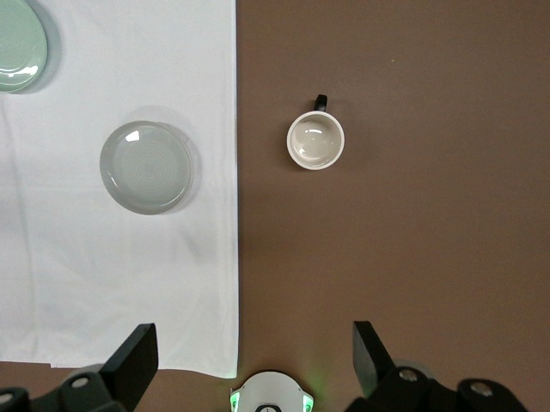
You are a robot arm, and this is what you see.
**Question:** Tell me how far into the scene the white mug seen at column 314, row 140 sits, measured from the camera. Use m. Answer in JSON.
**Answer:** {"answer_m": 0.628}

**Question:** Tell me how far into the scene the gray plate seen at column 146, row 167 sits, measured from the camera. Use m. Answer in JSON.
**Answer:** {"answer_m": 0.656}

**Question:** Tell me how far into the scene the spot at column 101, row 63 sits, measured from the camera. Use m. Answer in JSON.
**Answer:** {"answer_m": 0.628}

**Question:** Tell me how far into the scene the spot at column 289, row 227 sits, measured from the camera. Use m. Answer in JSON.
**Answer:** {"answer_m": 0.669}

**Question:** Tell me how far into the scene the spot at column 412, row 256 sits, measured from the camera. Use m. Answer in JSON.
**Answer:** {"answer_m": 0.663}

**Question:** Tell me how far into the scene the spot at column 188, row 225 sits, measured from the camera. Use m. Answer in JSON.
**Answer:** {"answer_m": 0.681}

